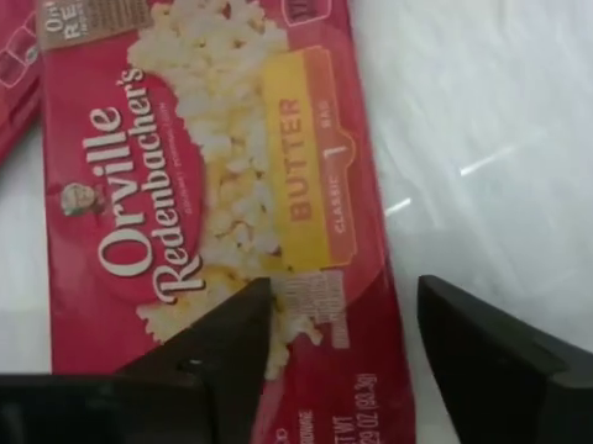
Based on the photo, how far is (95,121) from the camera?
115mm

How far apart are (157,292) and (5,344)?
2.56 inches

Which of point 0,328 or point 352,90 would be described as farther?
point 0,328

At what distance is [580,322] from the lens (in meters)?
0.088

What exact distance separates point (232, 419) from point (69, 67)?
109 millimetres

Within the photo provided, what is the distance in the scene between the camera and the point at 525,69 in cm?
9.6

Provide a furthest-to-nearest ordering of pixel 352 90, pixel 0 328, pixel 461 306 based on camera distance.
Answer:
1. pixel 0 328
2. pixel 352 90
3. pixel 461 306

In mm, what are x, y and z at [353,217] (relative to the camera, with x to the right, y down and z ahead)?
(15, -1, 101)

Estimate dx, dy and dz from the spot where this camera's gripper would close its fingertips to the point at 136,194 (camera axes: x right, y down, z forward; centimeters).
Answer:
(-5.7, -2.7, 0.1)

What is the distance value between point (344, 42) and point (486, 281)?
0.233 ft

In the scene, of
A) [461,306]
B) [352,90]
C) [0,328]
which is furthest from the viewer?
[0,328]

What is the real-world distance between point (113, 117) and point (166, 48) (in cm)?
2.5

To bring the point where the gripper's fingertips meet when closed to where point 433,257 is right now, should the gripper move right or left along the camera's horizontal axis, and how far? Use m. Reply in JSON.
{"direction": "right", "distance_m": 0.021}

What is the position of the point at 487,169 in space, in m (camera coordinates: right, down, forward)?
(0.047, -0.013, 0.097)

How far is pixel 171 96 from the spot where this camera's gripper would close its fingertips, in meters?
0.072

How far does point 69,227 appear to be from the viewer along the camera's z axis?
10.9cm

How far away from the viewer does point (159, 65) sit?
11.4 centimetres

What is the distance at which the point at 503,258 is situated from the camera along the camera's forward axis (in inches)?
3.68

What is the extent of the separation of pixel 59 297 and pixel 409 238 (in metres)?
0.094

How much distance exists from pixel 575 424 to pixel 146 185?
0.104 m

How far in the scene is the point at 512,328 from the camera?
7.2cm

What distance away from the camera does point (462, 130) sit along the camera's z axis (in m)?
0.099

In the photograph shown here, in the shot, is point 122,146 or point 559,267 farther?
point 122,146

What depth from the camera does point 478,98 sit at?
99 mm

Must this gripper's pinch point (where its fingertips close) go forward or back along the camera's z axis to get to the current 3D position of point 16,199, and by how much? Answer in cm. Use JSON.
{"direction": "forward", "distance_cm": 2.5}

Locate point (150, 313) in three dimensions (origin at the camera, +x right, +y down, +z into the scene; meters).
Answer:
(-0.038, 0.024, 0.104)

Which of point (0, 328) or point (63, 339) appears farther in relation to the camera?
point (0, 328)
